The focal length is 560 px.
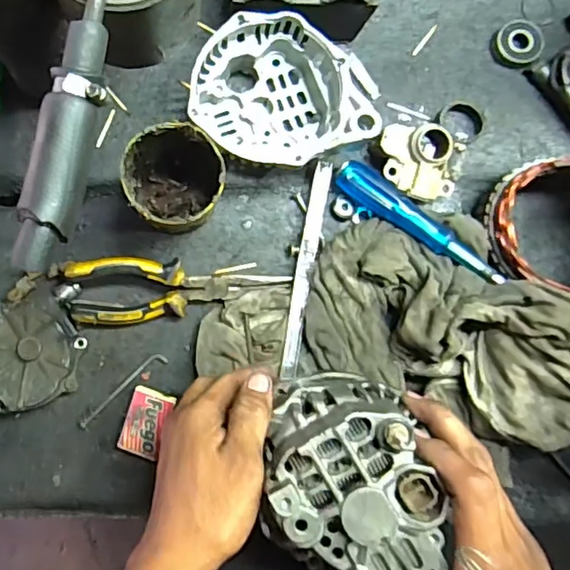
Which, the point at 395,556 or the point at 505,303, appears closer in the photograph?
the point at 395,556

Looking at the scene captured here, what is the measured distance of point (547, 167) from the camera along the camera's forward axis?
19.59 inches

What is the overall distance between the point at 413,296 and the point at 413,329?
0.090 feet

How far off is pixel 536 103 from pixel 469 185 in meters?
0.097

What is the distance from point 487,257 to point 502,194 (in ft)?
0.174

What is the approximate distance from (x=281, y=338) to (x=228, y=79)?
0.237 meters

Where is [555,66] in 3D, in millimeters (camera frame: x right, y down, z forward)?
(234, -199, 533)

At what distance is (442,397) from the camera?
0.505 metres

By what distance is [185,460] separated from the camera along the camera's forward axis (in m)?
0.366

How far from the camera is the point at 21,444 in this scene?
0.480m

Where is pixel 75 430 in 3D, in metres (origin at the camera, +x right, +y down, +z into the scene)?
(-0.188, 0.128, 0.487)

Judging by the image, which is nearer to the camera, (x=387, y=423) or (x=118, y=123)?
(x=387, y=423)

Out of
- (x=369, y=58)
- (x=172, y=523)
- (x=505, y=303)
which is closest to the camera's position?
(x=172, y=523)

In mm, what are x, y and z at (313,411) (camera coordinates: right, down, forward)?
(14, 79, 387)

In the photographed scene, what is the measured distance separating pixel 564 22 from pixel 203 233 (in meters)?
0.392

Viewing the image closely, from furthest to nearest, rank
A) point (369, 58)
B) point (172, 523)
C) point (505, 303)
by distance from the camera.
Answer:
1. point (369, 58)
2. point (505, 303)
3. point (172, 523)

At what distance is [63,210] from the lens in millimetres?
249

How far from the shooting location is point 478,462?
14.84 inches

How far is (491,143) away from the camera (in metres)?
0.544

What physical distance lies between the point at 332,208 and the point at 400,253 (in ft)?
0.235

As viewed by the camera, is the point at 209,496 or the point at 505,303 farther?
the point at 505,303

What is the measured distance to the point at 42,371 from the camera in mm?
433

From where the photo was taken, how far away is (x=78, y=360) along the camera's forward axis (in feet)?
1.597
